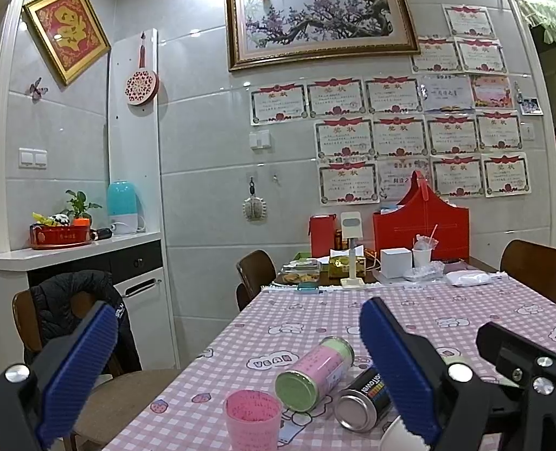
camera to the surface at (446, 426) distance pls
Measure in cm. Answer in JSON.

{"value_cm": 6.0}

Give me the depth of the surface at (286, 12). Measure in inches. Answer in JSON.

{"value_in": 57.5}

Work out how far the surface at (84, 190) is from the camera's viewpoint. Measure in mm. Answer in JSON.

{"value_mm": 1523}

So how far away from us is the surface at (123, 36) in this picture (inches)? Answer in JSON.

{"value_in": 65.6}

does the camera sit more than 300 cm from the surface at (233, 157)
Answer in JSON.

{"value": false}

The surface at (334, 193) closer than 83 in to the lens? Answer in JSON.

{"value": true}

